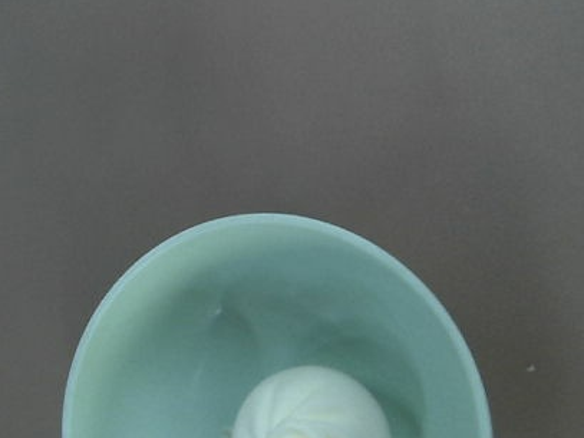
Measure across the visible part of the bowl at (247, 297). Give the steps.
Real size: about 12.6 cm
Edges: (71, 367), (474, 367)
Size in pixels = 474 - 71 = 403 px
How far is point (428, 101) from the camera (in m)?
0.266
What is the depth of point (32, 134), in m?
0.310
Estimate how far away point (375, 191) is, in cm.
26.5
